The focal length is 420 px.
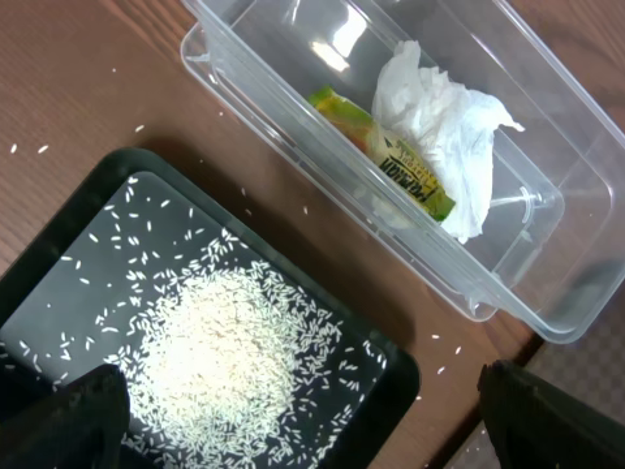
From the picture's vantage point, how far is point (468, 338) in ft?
1.20

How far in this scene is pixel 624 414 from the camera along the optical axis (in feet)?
1.31

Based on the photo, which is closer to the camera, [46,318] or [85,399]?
[85,399]

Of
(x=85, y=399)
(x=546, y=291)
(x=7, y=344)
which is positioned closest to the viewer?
(x=85, y=399)

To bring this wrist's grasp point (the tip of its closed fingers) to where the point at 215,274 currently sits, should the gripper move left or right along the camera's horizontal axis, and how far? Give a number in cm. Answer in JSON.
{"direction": "left", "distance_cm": 6.9}

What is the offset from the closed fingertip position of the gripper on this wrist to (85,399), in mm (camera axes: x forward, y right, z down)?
(-14, -41, -2)

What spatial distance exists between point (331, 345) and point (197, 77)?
0.752 ft

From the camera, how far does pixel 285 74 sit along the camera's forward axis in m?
0.33

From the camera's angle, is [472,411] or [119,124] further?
[472,411]

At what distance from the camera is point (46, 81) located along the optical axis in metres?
0.29

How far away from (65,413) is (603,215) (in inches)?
13.79

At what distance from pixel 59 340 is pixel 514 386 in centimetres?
30.3

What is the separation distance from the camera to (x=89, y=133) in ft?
0.97

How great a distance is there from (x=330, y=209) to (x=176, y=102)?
5.56 inches

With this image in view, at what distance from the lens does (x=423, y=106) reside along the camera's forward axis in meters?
0.32

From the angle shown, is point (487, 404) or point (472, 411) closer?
point (487, 404)

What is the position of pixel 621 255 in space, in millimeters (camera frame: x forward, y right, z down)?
(280, 203, 14)

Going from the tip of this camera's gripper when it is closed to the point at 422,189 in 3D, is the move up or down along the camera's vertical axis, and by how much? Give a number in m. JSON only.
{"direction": "up", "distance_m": 0.065}

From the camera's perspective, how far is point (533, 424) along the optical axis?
0.237 ft

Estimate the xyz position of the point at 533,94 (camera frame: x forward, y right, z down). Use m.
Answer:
(0.294, 0.152, -0.097)

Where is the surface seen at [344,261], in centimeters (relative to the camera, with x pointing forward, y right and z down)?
(33.9, 2.5, 2.1)

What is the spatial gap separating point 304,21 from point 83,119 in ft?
0.60

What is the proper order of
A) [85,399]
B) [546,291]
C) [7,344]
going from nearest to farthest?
[85,399]
[7,344]
[546,291]

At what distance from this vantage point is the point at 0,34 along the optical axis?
282 millimetres

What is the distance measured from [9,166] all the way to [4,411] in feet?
0.53

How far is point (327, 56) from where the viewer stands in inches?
13.26

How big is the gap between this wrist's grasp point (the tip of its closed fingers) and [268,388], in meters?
0.24
